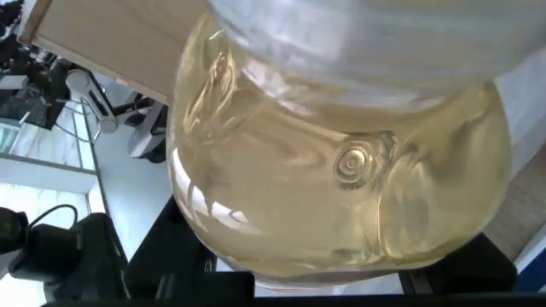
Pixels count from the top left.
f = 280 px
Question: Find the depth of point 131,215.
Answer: 1.836 m.

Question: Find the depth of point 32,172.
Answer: 2.095 m.

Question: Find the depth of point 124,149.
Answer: 2.194 m.

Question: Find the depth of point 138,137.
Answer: 1.646 m.

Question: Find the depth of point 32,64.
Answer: 1.199 m.

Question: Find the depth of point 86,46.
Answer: 0.502 m.

